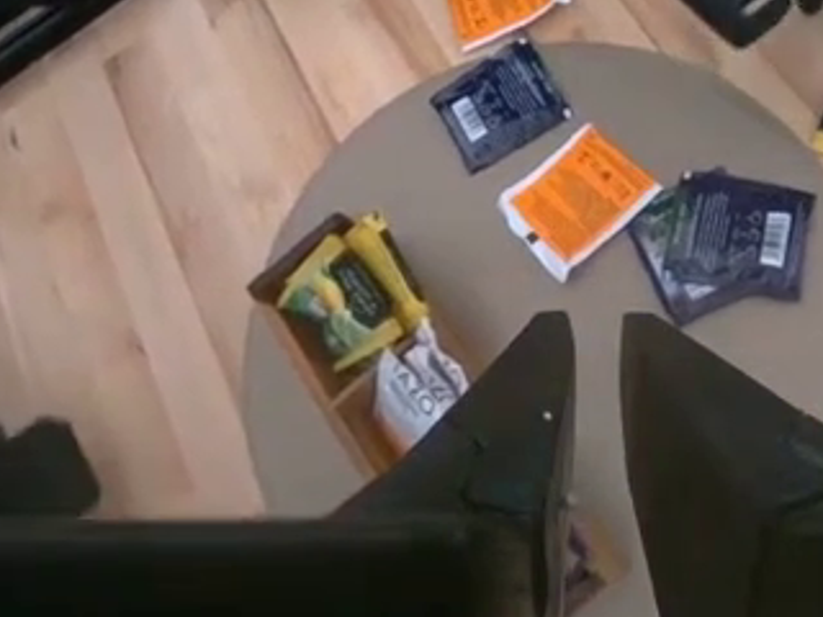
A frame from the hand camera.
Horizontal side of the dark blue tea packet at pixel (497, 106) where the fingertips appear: right
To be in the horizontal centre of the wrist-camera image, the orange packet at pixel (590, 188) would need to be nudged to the left.
